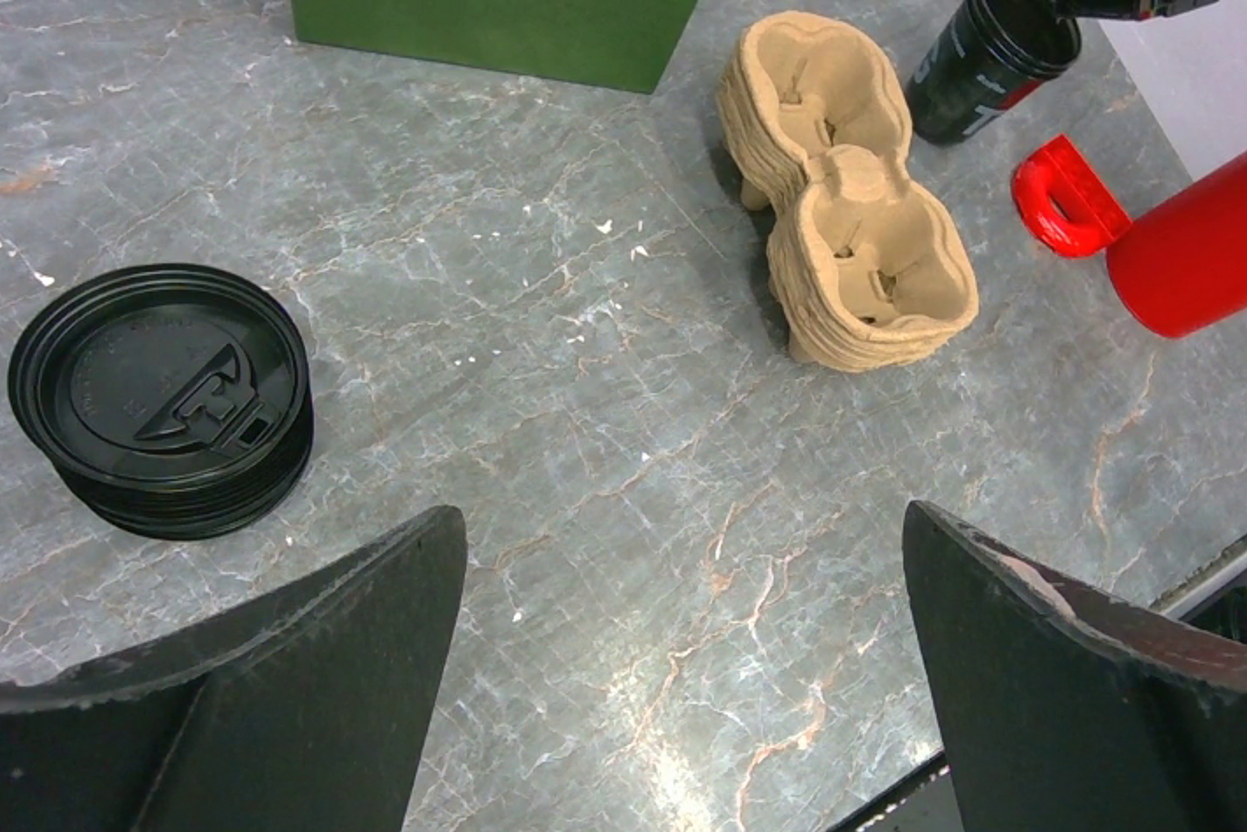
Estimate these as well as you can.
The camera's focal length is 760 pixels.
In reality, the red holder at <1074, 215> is 9.3 cm wide.
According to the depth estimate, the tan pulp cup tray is 46.2 cm from the camera.
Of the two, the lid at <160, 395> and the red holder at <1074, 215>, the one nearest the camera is the lid.
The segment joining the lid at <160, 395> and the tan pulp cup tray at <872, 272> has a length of 36.8 cm.
